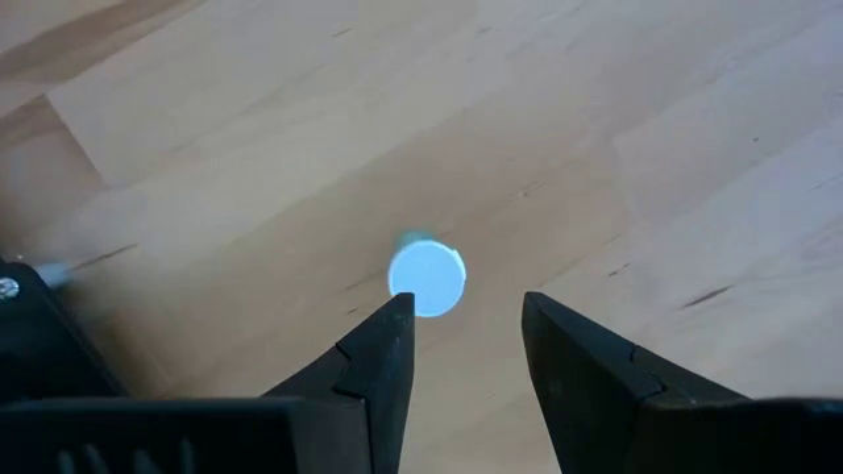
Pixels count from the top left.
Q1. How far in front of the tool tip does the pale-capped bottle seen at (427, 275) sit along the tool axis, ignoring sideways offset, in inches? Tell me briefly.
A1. 1.5 inches ahead.

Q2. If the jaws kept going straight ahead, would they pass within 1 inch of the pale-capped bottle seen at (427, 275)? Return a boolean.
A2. true

